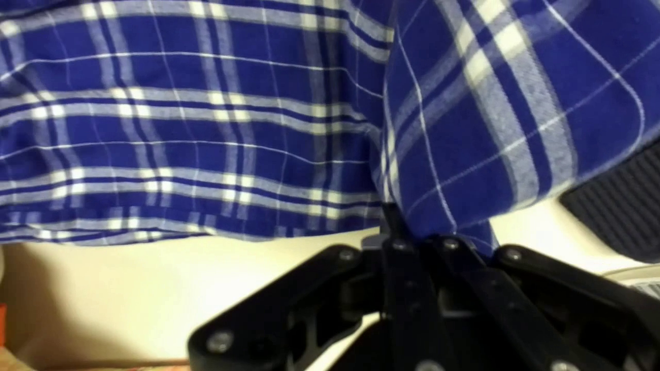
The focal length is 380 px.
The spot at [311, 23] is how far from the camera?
Estimated at 23.5 centimetres.
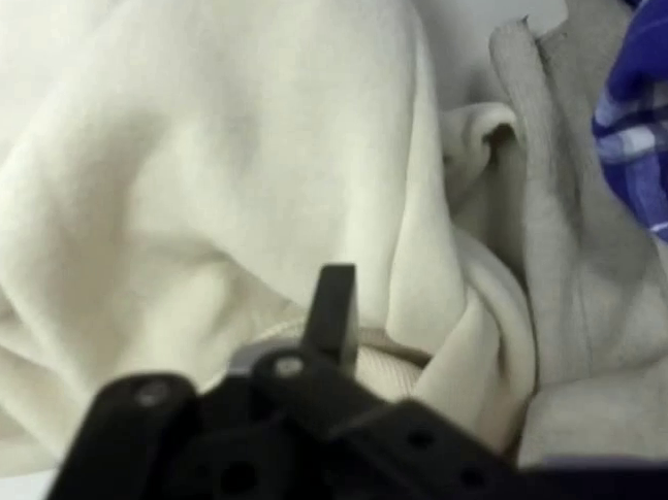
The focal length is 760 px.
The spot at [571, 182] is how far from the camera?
Estimated at 24.7 centimetres.
